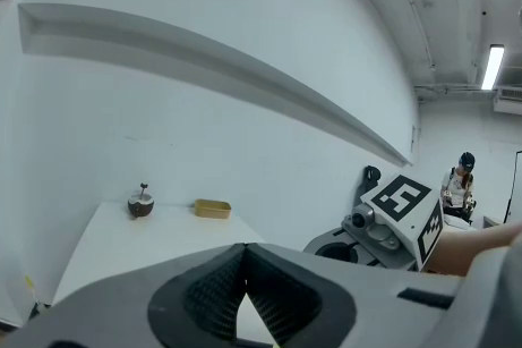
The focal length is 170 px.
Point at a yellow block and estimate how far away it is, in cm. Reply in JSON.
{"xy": [211, 208], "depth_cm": 81.6}
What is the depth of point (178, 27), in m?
0.54
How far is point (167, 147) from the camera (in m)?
0.73
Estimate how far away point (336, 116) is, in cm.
129.5
